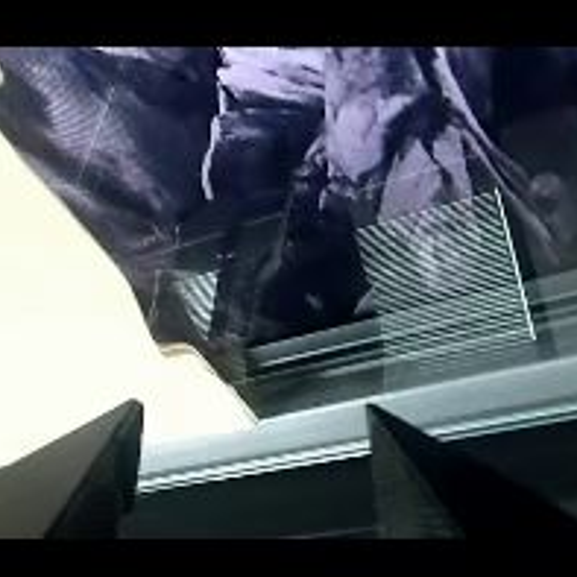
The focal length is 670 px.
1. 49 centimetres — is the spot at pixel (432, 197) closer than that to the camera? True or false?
True
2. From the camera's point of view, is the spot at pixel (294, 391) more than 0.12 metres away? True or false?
True
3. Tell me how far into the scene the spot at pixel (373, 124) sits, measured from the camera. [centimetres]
Roughly 20.6 centimetres
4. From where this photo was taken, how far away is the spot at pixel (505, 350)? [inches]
Roughly 10.9 inches
